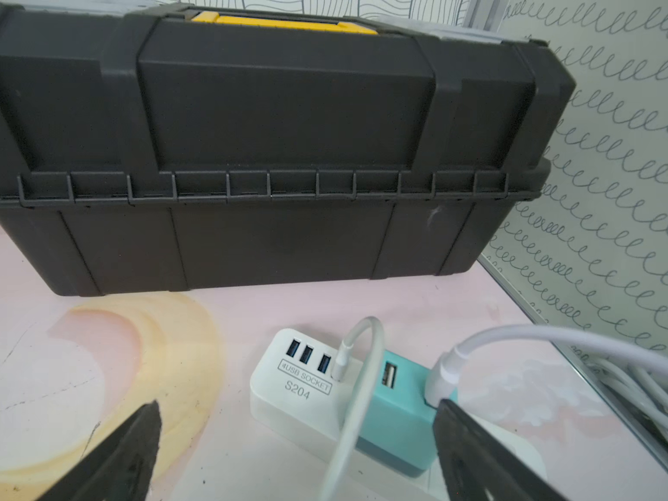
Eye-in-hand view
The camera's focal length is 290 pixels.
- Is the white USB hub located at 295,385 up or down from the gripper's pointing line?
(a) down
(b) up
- a
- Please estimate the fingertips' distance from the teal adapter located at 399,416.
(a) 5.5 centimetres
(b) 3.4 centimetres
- a
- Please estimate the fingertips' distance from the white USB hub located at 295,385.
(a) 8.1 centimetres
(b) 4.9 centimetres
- a
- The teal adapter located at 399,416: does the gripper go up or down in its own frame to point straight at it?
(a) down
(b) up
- a
